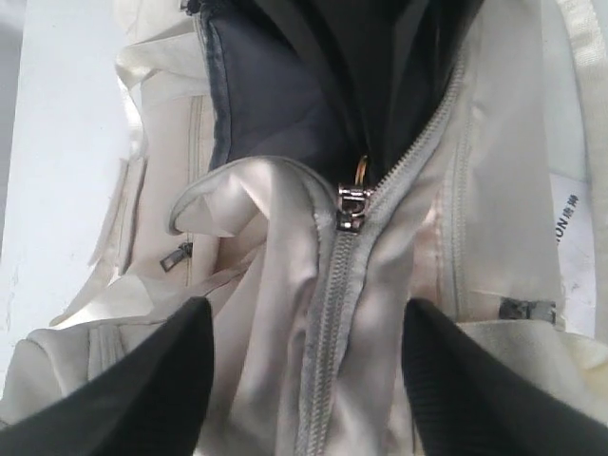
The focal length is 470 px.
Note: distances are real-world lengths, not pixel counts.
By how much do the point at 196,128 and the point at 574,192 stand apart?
0.948 feet

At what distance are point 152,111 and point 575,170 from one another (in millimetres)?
347

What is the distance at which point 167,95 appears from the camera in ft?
1.40

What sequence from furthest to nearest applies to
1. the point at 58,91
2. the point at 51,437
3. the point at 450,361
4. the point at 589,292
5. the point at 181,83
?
the point at 58,91 > the point at 181,83 > the point at 589,292 > the point at 450,361 > the point at 51,437

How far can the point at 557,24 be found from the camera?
0.30 metres

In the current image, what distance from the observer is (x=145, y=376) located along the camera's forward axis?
0.08 m

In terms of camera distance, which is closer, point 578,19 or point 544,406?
point 544,406

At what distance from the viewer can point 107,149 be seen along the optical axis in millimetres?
503

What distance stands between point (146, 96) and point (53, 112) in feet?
0.70

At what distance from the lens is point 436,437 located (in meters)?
0.09

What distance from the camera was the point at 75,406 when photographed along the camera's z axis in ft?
0.24

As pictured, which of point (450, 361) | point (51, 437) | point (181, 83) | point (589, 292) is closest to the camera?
point (51, 437)

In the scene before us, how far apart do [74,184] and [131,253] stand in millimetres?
157

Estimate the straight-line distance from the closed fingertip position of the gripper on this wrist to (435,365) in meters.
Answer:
0.04

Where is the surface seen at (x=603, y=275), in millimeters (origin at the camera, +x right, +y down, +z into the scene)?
(162, 37, 255)

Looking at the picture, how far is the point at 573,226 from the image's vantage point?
27.1cm

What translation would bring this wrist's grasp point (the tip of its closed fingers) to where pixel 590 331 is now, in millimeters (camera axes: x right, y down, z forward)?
(153, 35, 135)

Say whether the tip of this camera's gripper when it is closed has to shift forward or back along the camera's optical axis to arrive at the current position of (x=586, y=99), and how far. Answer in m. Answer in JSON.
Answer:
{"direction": "forward", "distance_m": 0.165}

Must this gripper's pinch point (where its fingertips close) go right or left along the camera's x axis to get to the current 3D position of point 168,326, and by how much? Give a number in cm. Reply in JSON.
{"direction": "left", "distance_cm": 3.0}

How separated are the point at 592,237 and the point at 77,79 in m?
0.55

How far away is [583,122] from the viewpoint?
0.28 meters

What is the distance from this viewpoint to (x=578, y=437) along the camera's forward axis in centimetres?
6.2

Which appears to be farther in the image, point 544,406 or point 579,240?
point 579,240

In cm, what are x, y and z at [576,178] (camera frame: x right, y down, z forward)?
(16.0, -1.7, 27.6)

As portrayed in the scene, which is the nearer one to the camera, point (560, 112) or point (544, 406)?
point (544, 406)

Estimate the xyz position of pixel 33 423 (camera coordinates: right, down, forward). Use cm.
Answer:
(-3.9, 3.1, 6.8)
